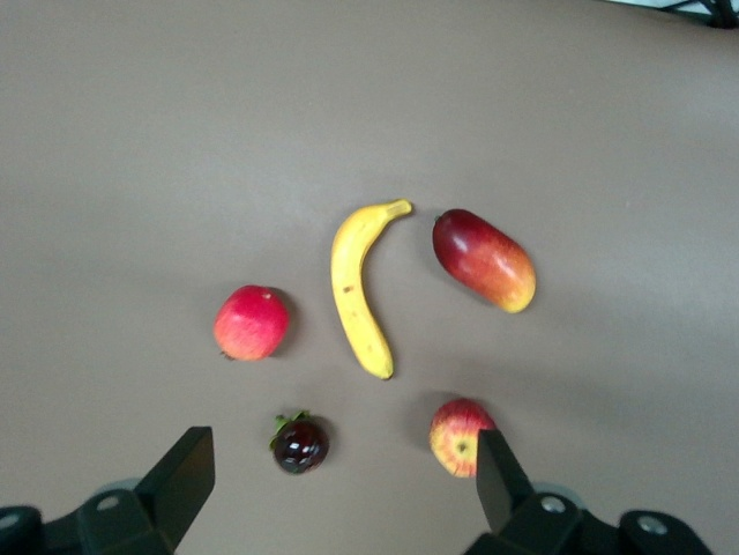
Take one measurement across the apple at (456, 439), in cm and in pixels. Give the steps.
Physical size ~ 7.2 cm
Opposite edges: (444, 468), (474, 401)
Apparent size = sqrt((474 - 444)**2 + (468 - 401)**2) = 73 px
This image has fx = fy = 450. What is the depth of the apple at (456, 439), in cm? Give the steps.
Distance from the camera = focal length * physical size / apparent size = 450 * 7.2 / 73 = 44.4 cm
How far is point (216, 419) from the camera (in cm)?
53.8
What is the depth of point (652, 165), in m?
0.45
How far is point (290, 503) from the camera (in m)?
0.53
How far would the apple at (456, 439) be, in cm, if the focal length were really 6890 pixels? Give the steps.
Distance from the camera = focal length * physical size / apparent size = 6890 * 7.2 / 73 = 679.6 cm
